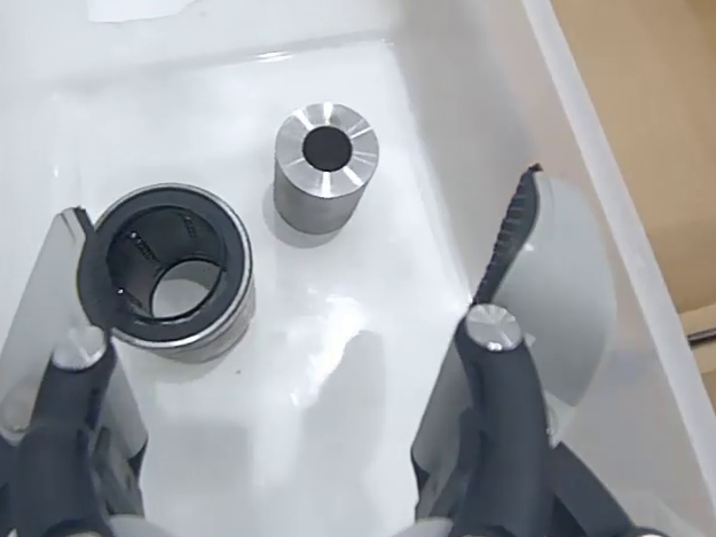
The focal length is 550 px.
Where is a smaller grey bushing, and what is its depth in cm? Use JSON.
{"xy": [327, 149], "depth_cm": 20.2}
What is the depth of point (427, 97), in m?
0.254
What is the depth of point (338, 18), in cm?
25.9
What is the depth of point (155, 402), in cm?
21.6
